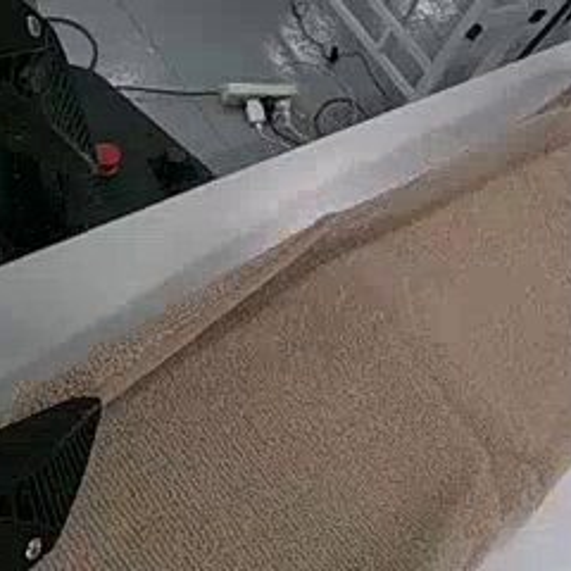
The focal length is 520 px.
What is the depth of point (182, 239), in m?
0.238
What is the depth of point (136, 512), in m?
0.179
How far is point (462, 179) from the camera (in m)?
0.305
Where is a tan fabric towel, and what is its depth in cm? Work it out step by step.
Location: (355, 410)
Edges: (324, 222), (506, 529)
Apparent span = sqrt((506 - 324)^2 + (529 - 222)^2) = 357 px
Real span ≈ 15.7 cm
Distance = focal length * real span / apparent span = 520 * 15.7 / 357 = 22.9 cm
